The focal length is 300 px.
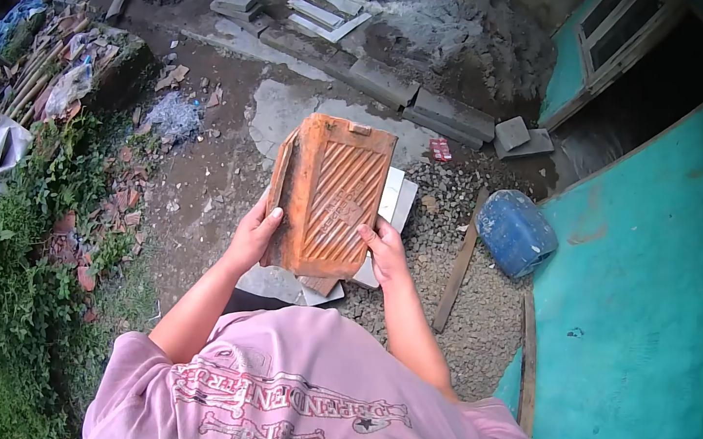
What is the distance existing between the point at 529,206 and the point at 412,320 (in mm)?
1214

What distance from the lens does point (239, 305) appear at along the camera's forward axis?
26.16 inches

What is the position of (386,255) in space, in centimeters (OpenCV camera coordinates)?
(6.3, 6.6, 54.6)

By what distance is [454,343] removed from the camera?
1.313 metres

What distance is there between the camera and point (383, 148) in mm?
533

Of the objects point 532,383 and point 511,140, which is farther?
point 511,140

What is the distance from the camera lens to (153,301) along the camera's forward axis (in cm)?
139.7

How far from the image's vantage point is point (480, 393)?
4.021 ft

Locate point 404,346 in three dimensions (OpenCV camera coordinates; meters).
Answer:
(0.098, 0.234, 0.513)

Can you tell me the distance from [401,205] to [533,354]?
99.6cm

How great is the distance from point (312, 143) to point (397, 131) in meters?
1.524

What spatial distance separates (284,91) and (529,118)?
188.0 cm

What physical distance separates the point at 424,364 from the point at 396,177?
45.71 inches

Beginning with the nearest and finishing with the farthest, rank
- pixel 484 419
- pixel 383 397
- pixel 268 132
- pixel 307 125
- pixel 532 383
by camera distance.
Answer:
pixel 383 397
pixel 484 419
pixel 307 125
pixel 532 383
pixel 268 132

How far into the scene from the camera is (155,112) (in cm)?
164.3

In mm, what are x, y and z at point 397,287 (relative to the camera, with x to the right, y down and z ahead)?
(85, 127, 541)

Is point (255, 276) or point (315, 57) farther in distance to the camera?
point (315, 57)

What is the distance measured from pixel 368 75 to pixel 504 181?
1156mm

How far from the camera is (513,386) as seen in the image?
1.153 metres

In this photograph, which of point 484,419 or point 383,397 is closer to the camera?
point 383,397

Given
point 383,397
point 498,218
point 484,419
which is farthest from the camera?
point 498,218

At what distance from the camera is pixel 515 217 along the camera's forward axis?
1.316m

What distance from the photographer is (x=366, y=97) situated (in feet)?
6.201
